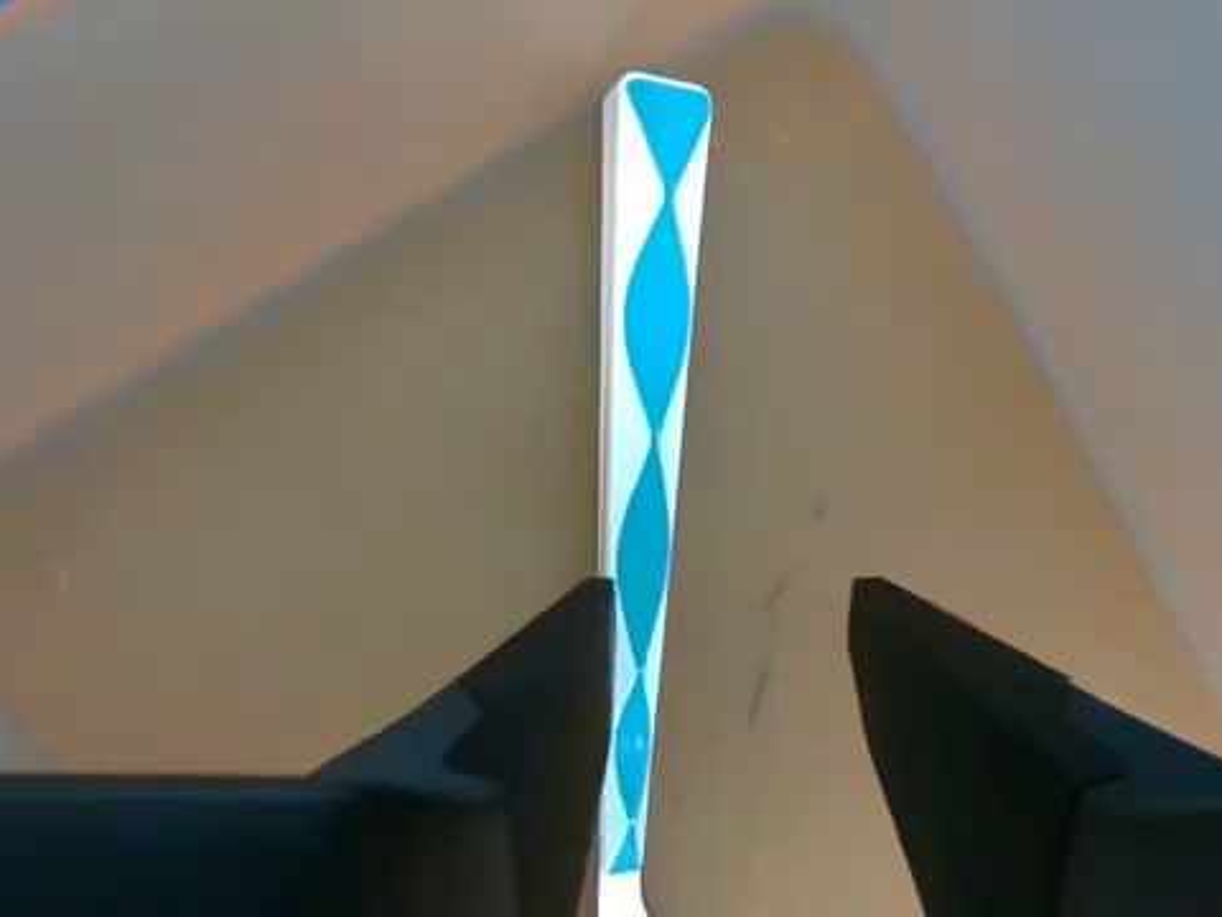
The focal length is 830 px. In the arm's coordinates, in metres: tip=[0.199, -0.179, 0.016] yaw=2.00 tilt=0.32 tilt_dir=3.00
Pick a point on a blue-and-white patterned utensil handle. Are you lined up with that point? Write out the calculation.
Blue-and-white patterned utensil handle: at (647, 406)
Spot straight below the gripper: (675, 560)
Gap right in the image ≈ -0.006 m
Gap up in the image ≈ 0.027 m
Image right, in the arm's axes = (cos(yaw), sin(yaw)) = (cos(2.00), sin(2.00)) = (-0.416, 0.909)
Image up, in the arm's axes = (-sin(yaw), cos(yaw)) = (-0.909, -0.416)
Move = gap right × image right + gap up × image up = -0.006 × (-0.416, 0.909) + 0.027 × (-0.909, -0.416) = (-0.022, -0.017) m
New position = tip + move = (0.199, -0.179) + (-0.022, -0.017) = (0.177, -0.196) m
Distance to move = √((-0.022)² + (-0.017)²) = 0.028 m
Lined up (within 0.02 m)? 0.028 ≥ 0.02, so no
